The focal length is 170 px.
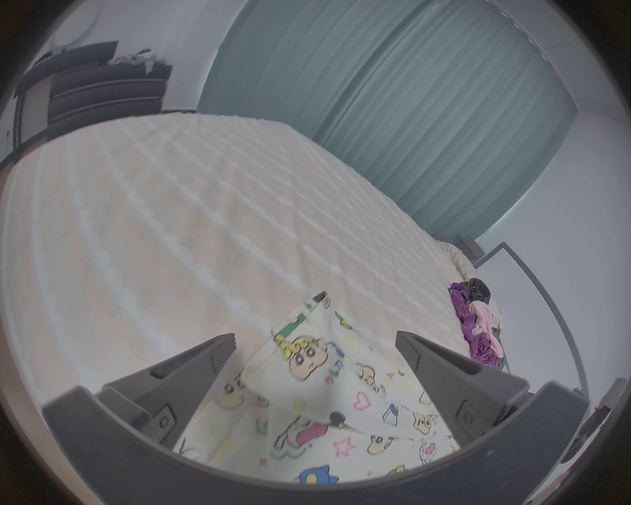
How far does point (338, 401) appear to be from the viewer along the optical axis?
0.431 ft

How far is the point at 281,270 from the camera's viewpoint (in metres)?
0.233

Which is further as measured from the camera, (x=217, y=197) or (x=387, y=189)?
(x=387, y=189)

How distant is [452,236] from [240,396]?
2.000 meters

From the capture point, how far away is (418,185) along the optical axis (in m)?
1.248

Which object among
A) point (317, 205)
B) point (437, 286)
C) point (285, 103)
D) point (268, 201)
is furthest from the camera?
point (285, 103)

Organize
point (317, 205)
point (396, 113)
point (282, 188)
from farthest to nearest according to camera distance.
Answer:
point (396, 113)
point (317, 205)
point (282, 188)

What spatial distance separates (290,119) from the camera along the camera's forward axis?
1.240 meters

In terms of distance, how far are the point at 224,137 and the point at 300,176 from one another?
0.871 feet

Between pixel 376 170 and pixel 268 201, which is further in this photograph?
pixel 376 170

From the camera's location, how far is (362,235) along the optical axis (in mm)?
447

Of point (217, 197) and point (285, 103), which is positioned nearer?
point (217, 197)

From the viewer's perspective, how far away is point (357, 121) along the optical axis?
3.687ft

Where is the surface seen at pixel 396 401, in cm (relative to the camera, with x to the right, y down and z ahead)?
(11.3, 20.6, 17.5)

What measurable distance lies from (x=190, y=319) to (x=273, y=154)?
0.541m

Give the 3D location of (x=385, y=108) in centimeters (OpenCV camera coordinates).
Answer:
(54.8, -110.7, 100.3)

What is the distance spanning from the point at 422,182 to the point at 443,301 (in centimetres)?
115.6

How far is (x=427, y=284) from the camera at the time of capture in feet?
1.620

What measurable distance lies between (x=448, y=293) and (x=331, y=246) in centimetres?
61.1

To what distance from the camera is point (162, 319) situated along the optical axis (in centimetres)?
11.8

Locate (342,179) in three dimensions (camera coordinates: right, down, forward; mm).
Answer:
(128, -330, 731)

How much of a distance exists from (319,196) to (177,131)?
1.446 feet

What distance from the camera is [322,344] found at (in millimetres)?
159
